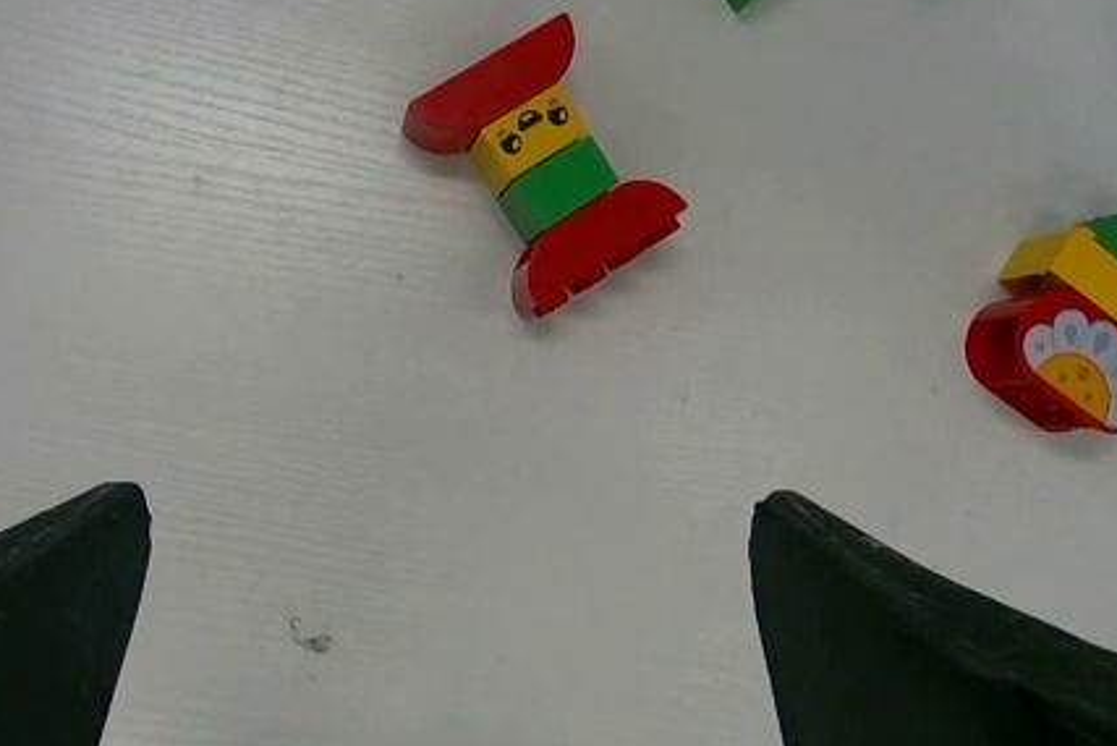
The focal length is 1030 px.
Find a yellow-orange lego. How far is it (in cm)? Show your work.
Location: (545, 126)
Edge pixels: (479, 169), (575, 104)
Apparent span = √((575 - 479)² + (169 - 104)²) = 116 px
Actual span ≈ 3.8 cm
Depth = focal length · actual span / apparent span = 1030 · 3.8 / 116 = 33.7 cm
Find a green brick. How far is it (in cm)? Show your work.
Location: (574, 179)
Edge pixels: (508, 219), (602, 158)
Apparent span = √((602 - 508)² + (219 - 158)²) = 112 px
Actual span ≈ 3.8 cm
Depth = focal length · actual span / apparent span = 1030 · 3.8 / 112 = 34.9 cm
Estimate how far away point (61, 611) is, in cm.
12.0
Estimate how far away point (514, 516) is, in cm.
36.4
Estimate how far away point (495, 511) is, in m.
0.36
